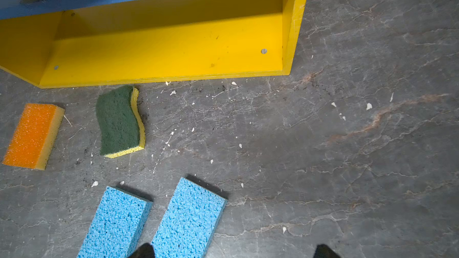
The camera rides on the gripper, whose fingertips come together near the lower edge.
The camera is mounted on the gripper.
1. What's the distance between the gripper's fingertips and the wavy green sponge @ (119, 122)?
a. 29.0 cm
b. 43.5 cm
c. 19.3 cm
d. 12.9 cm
a
